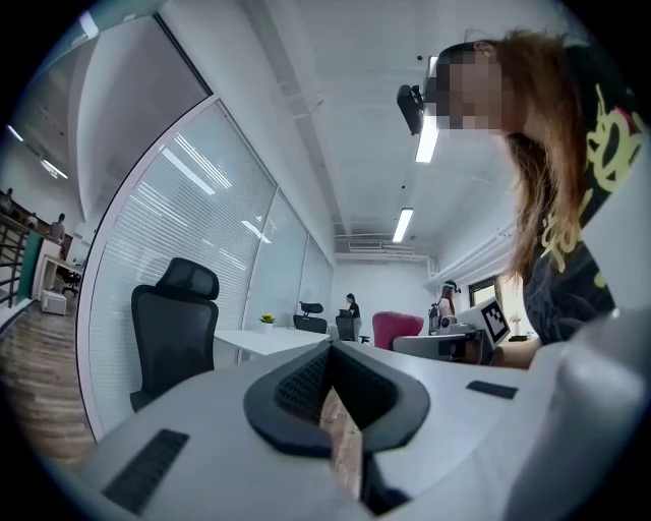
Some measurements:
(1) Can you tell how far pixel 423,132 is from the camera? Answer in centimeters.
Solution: ~118.6 cm.
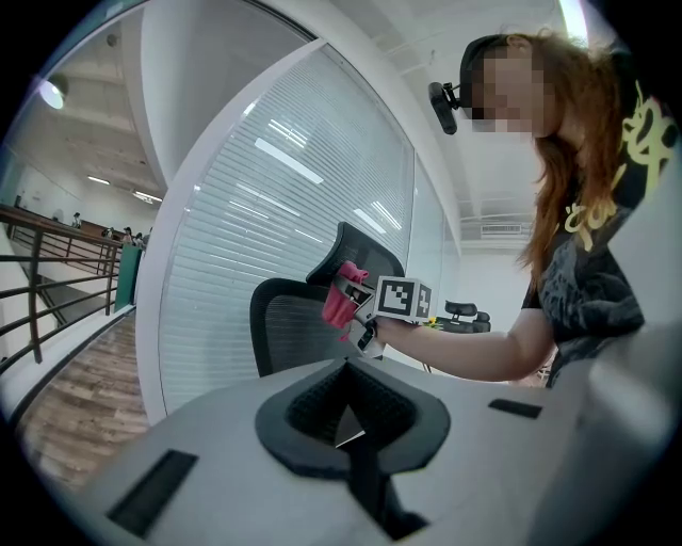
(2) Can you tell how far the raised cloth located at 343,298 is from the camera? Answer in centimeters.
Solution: ~33.0 cm.
